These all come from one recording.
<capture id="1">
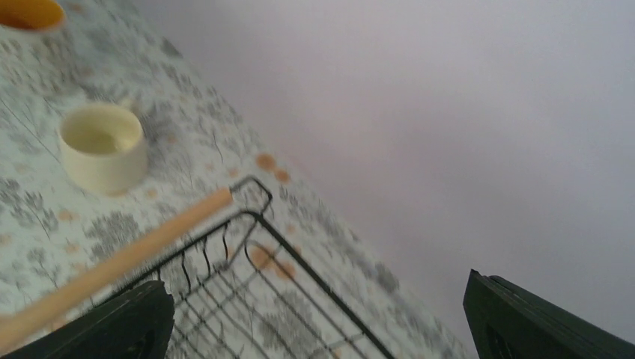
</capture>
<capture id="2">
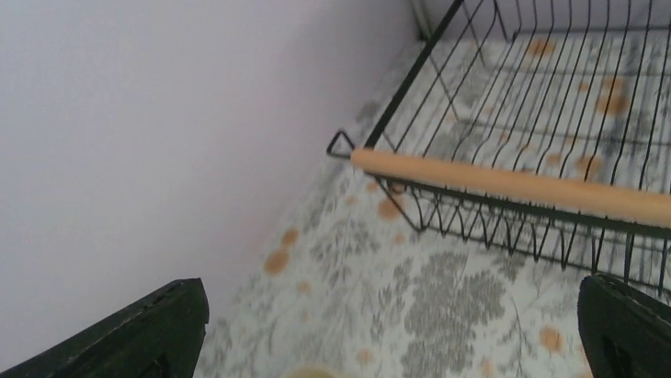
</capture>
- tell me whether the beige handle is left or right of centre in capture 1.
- left
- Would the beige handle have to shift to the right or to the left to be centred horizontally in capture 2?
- left
